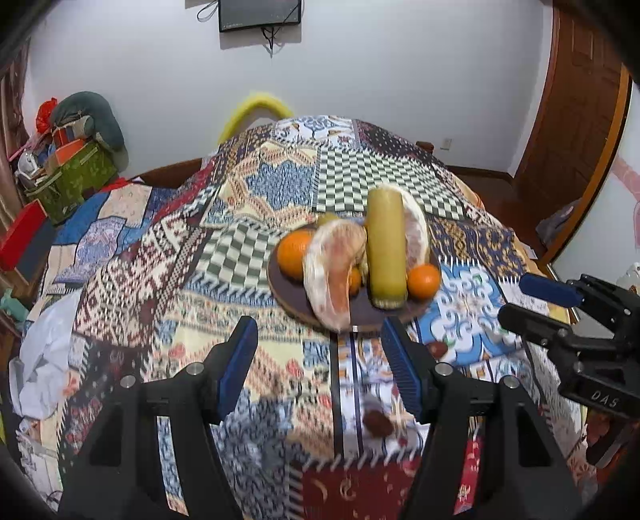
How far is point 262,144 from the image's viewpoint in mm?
440

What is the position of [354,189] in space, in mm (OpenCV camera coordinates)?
(57, -116, 401)

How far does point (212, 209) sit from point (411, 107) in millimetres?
1444

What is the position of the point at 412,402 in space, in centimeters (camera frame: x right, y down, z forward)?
(3.1, 4.9, 6.9)

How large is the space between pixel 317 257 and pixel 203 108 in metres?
1.337

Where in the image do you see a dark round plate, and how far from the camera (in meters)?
(292, 296), 0.239 meters

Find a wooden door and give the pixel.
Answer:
[572, 132]

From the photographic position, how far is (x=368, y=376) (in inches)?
7.51

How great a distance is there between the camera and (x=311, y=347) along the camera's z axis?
0.209 meters

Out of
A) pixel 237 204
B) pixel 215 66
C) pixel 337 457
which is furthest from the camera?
pixel 215 66

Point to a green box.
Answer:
[76, 176]

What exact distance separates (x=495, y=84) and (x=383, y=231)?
6.199ft

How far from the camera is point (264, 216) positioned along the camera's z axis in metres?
0.342

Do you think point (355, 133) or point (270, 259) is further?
point (355, 133)

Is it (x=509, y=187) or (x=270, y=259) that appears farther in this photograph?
(x=509, y=187)

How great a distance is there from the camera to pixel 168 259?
25.7 centimetres

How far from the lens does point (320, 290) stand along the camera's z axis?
196 mm

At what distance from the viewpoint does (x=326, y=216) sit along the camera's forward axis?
12.25 inches

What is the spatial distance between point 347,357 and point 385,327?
109 mm

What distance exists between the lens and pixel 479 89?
1121mm
